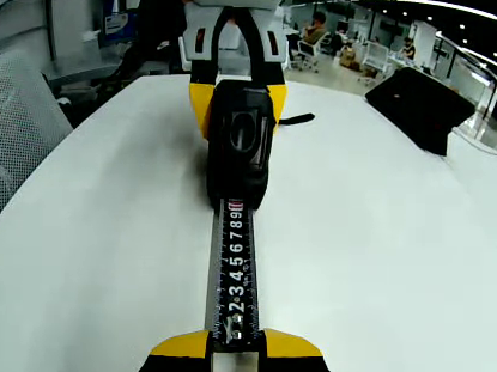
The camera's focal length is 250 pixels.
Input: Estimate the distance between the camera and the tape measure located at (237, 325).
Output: The tape measure located at (237, 325) sits about 5 inches away.
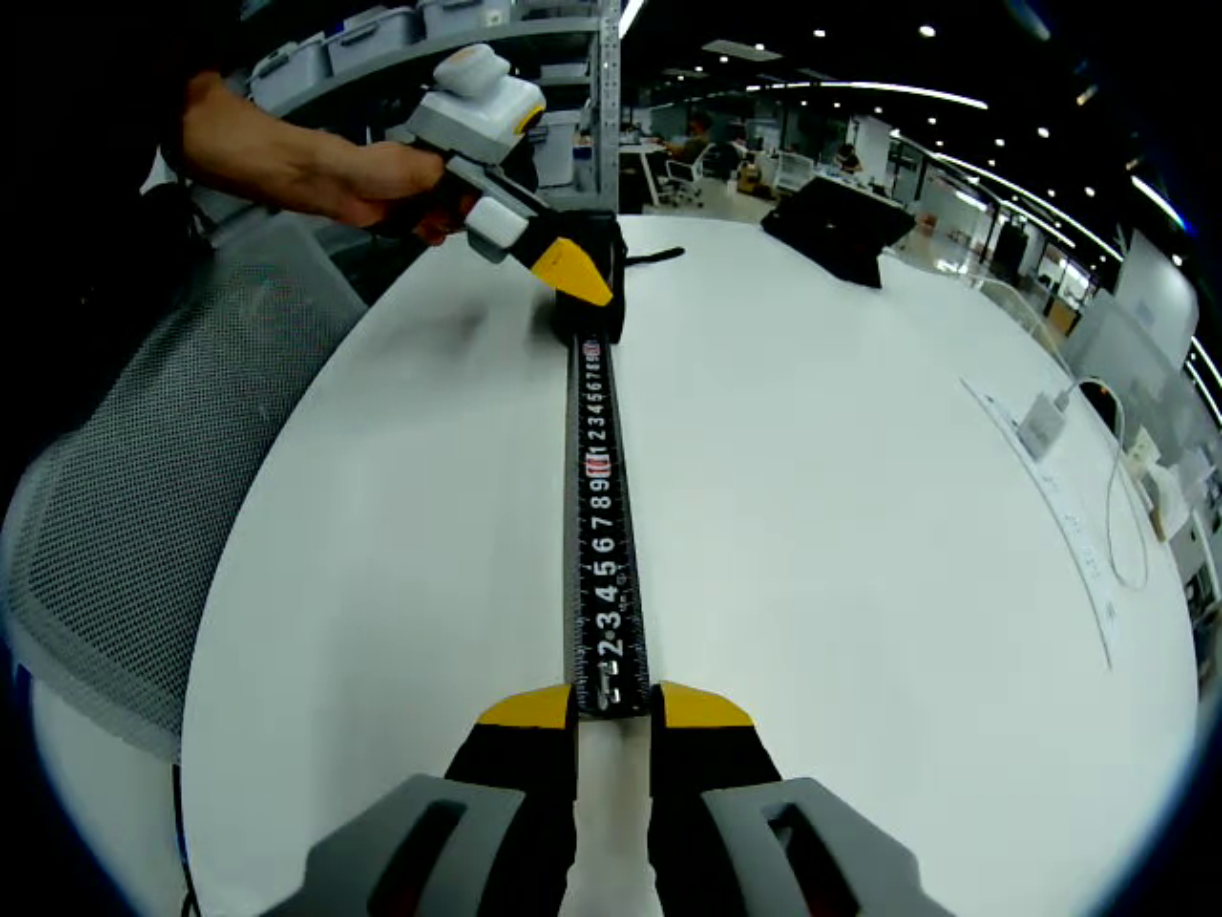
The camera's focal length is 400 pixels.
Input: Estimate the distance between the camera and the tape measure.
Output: The tape measure sits about 5 inches away.
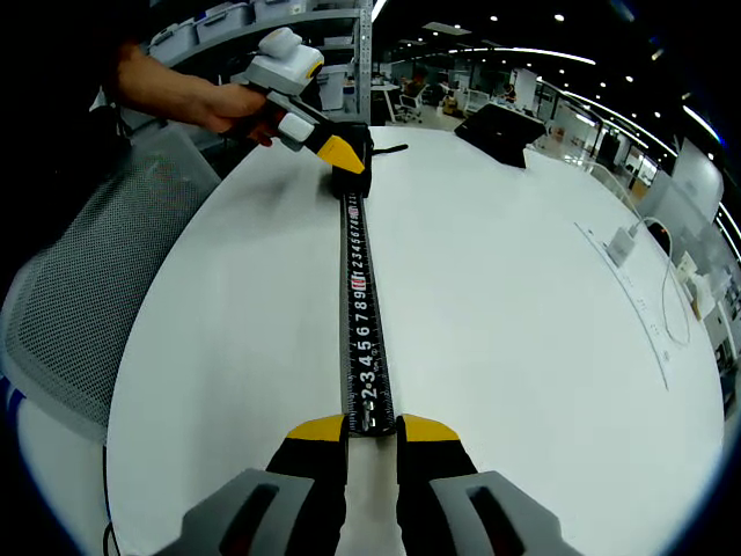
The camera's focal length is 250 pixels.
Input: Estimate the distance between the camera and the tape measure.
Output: The tape measure sits about 5 inches away.
